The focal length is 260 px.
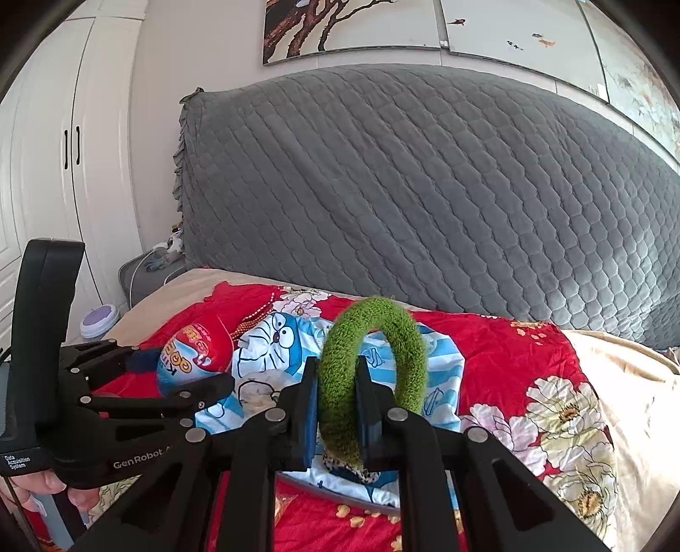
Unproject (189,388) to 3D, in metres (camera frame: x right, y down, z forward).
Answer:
(-0.090, 0.055, 0.133)

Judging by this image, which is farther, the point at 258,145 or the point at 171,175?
the point at 171,175

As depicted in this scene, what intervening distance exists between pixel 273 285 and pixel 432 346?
0.393 meters

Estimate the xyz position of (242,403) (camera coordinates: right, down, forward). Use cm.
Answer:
(-11.4, 12.8, 28.1)

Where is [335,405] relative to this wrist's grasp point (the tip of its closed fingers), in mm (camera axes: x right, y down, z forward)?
(-2, 7, -32)

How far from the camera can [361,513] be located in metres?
0.195

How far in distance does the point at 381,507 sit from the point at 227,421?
21.3 centimetres

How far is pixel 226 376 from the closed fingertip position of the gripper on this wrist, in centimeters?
9.1

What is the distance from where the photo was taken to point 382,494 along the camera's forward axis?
183 mm

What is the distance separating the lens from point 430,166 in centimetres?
47.3

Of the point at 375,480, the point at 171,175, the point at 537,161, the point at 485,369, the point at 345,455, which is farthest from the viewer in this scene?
the point at 171,175

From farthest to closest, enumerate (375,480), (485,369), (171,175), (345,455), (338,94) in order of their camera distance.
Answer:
(171,175) > (338,94) > (485,369) > (375,480) > (345,455)

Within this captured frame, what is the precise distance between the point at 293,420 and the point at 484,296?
0.563 m

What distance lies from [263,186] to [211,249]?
0.265m

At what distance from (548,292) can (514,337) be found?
8.08 inches

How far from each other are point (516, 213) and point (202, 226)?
2.761 feet

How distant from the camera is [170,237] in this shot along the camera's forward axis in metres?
1.082

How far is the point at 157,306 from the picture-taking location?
1.775 ft

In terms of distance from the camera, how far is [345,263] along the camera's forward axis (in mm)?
607

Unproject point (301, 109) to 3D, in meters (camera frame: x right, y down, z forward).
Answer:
(-0.090, -0.459, 0.513)

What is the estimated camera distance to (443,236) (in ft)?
1.689

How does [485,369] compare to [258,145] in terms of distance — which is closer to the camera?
[485,369]

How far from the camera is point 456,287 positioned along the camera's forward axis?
53.7 cm

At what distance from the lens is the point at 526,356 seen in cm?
34.4

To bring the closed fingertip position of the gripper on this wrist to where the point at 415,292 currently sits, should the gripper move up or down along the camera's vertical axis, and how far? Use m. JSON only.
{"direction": "up", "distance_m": 0.046}

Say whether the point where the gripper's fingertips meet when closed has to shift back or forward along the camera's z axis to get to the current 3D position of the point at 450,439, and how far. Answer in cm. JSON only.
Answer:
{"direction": "back", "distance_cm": 6.3}

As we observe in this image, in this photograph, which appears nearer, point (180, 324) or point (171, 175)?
point (180, 324)
